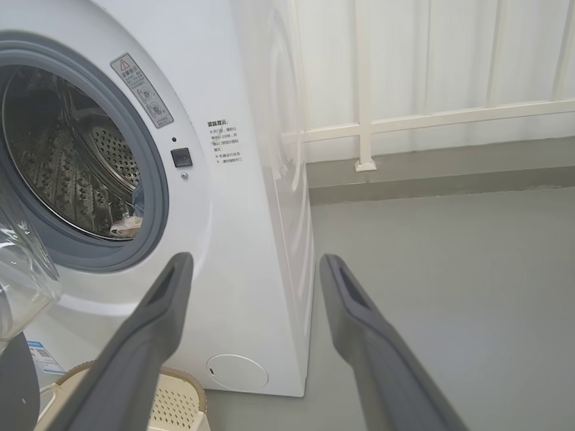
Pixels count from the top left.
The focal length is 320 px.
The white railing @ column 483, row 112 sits 116.8 cm from the camera.
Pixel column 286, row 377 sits 51.9 cm from the camera.
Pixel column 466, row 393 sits 54.7 cm from the camera.
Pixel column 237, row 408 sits 55.7 cm from the camera.
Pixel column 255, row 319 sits 46.1 cm from the camera.
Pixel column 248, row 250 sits 40.2 cm from the camera.
